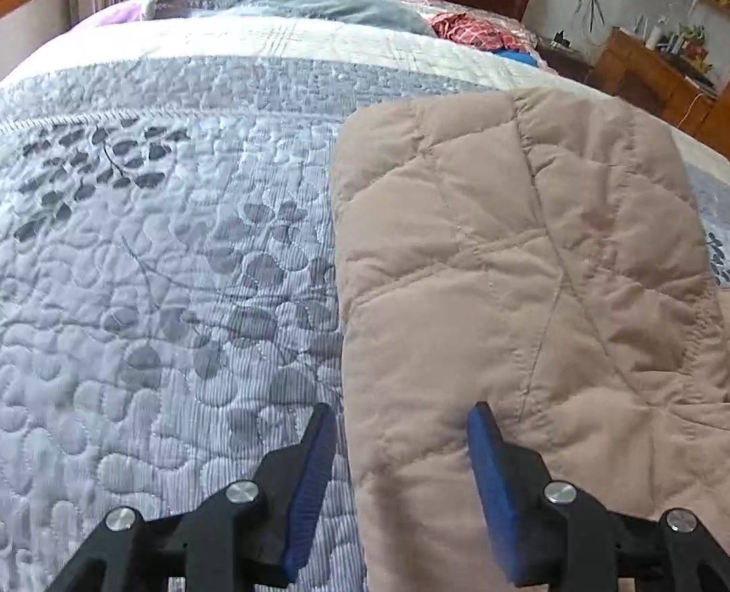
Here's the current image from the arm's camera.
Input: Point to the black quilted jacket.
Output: There isn't a black quilted jacket in this view.
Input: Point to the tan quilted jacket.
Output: (543,290)
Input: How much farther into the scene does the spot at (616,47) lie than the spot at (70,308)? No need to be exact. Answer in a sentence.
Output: Measured from the camera, the spot at (616,47) sits behind the spot at (70,308) by 75 inches.
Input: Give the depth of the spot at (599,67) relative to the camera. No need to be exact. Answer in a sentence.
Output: The spot at (599,67) has a depth from the camera of 91 inches.
